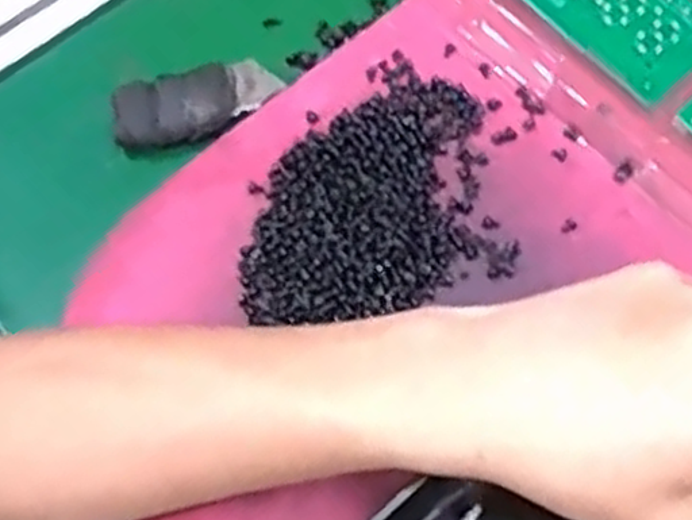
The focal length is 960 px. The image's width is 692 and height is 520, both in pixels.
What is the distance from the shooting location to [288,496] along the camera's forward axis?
1.135 feet

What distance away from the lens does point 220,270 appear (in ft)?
1.243

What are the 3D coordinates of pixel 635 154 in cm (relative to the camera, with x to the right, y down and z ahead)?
(11.9, -4.3, 38.9)

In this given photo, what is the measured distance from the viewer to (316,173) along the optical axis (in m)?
0.390

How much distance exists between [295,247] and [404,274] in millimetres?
44

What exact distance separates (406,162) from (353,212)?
32 mm

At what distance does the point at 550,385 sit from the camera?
0.277m

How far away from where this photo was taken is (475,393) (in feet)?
0.922

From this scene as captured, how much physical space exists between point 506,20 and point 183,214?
16.4 centimetres

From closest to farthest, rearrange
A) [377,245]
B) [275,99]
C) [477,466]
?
1. [477,466]
2. [377,245]
3. [275,99]

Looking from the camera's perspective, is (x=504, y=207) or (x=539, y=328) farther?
(x=504, y=207)

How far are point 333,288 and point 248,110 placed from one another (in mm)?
95

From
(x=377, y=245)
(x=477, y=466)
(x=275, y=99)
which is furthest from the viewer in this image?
(x=275, y=99)

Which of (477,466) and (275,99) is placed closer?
(477,466)

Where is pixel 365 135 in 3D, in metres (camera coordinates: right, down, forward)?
(0.008, -0.052, 0.396)

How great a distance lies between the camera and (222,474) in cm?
30.3

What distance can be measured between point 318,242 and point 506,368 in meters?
0.118

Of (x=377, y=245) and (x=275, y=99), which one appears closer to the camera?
(x=377, y=245)

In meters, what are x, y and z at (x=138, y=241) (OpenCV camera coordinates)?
(-0.083, -0.008, 0.386)

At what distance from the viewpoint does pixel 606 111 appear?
40.0 cm

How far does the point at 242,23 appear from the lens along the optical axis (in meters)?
0.432

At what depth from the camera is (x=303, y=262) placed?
37.6 cm

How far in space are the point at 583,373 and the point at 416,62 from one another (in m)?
0.188
